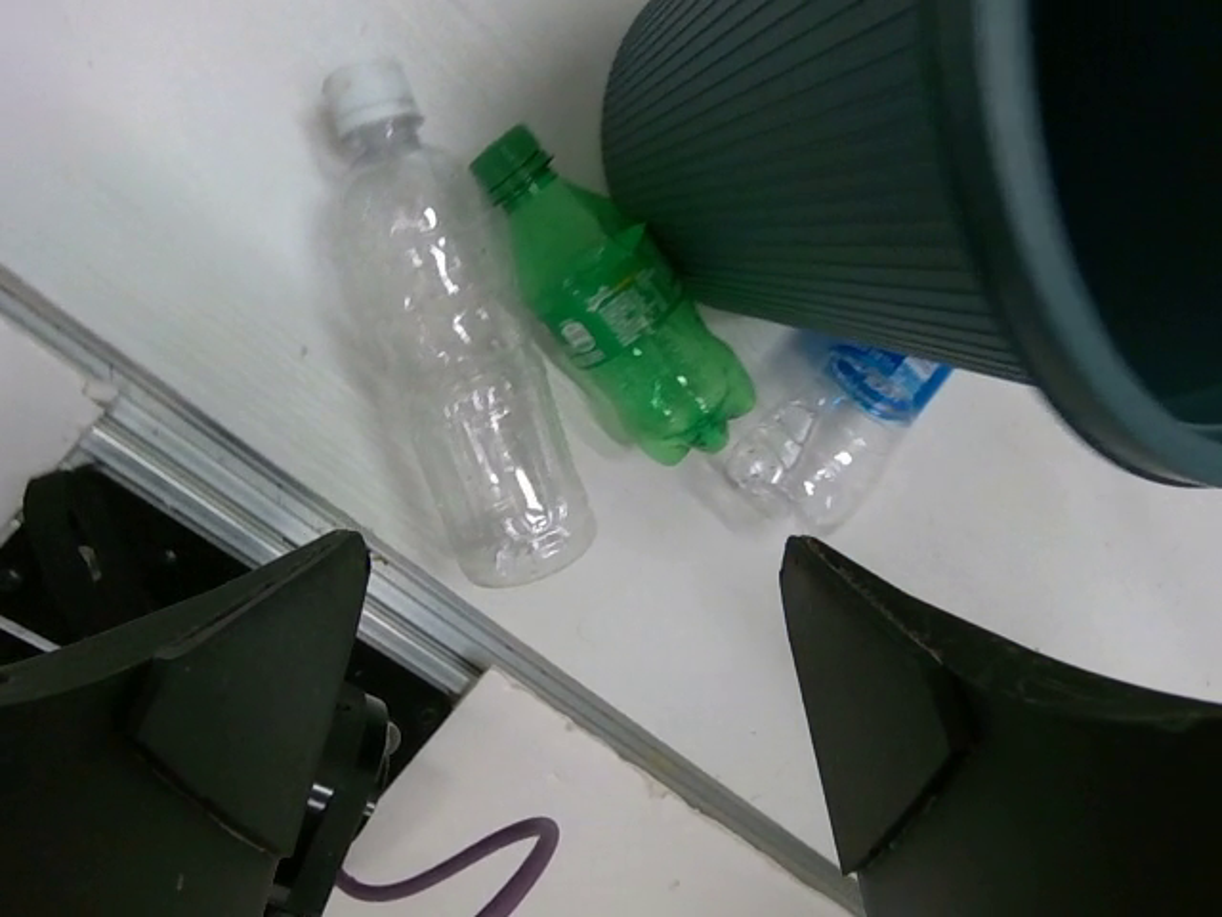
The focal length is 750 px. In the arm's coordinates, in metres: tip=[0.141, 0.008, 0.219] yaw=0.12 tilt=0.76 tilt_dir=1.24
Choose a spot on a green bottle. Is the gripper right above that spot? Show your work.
Green bottle: at (596, 281)
Going straight down, the gripper lands at: (428, 426)
Error right in the picture ≈ 0.066 m
Error up in the picture ≈ 0.056 m
Picture right, in the arm's axes = (cos(yaw), sin(yaw)) = (cos(0.12), sin(0.12)) = (0.993, 0.120)
Picture up, in the arm's axes = (-sin(yaw), cos(yaw)) = (-0.120, 0.993)
Move = error right * picture right + error up * picture up = 0.066 * (0.993, 0.120) + 0.056 * (-0.120, 0.993) = (0.059, 0.064) m
New position = tip + move = (0.141, 0.008) + (0.059, 0.064) = (0.200, 0.072) m
Length of the move = sqrt(0.059^2 + 0.064^2) = 0.087 m
Lined up (within 0.02 m)? 0.087 >= 0.02, so no
